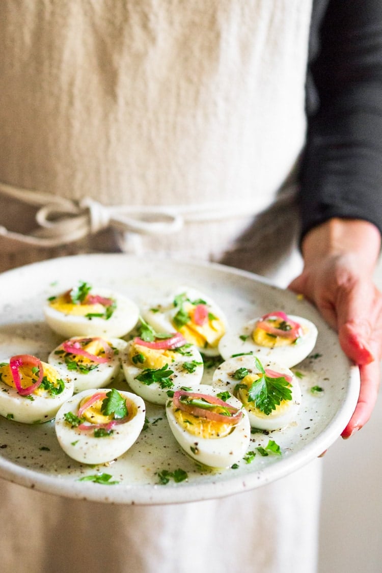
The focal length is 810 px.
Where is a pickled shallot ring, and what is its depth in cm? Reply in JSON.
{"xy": [206, 412], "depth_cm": 40.1}
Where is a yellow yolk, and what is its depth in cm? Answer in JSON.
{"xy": [202, 426], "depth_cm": 39.8}
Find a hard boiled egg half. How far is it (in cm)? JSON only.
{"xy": [272, 338], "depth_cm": 46.8}
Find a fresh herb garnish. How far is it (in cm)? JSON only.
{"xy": [268, 390], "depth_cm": 42.1}
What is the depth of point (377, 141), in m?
0.558
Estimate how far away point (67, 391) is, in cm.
42.1
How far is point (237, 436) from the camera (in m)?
0.393
